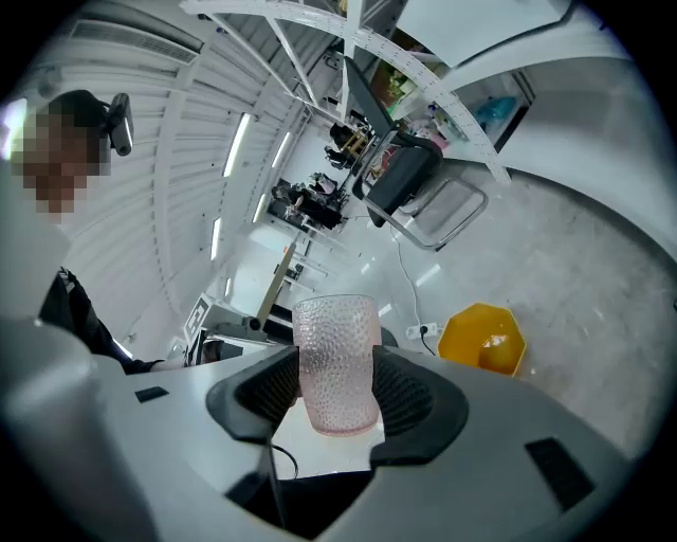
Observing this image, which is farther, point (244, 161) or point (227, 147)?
point (244, 161)

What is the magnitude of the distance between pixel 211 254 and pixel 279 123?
442.3cm

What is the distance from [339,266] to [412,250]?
143.3 cm

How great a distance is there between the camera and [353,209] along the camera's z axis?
3274mm

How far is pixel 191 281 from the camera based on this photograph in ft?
11.93

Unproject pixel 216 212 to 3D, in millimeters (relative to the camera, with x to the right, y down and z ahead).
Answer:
(-3109, -1428, 3542)

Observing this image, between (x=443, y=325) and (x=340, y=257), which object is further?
(x=340, y=257)

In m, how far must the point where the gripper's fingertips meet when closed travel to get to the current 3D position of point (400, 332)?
0.90

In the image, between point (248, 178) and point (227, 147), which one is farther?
point (248, 178)

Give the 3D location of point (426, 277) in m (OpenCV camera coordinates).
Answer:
(0.550, 0.068, 0.875)

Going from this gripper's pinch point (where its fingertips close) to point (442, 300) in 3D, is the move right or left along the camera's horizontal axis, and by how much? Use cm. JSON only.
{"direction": "right", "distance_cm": 55.5}

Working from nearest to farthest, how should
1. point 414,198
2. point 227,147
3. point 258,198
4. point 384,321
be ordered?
1. point 384,321
2. point 414,198
3. point 227,147
4. point 258,198

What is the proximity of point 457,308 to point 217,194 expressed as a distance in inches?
184.60

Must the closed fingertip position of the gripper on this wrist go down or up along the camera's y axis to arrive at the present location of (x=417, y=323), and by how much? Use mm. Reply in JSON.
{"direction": "down", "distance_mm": 255}

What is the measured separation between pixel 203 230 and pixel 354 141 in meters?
3.96

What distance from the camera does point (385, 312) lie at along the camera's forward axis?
105.9cm

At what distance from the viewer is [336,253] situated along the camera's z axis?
2871 millimetres

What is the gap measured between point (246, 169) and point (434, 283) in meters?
5.27

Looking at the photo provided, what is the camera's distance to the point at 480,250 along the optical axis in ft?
2.03

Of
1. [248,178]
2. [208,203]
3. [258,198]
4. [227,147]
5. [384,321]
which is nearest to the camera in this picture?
[384,321]

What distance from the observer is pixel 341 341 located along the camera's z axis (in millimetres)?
94

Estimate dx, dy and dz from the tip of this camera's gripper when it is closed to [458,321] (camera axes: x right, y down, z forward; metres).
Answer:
(0.367, 0.106, 0.277)

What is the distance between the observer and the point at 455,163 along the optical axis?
0.99 metres

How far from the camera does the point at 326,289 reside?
8.153 feet

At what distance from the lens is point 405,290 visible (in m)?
0.99

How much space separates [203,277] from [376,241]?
541.4 cm

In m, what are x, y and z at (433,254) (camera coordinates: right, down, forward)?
(0.618, -0.074, 0.909)
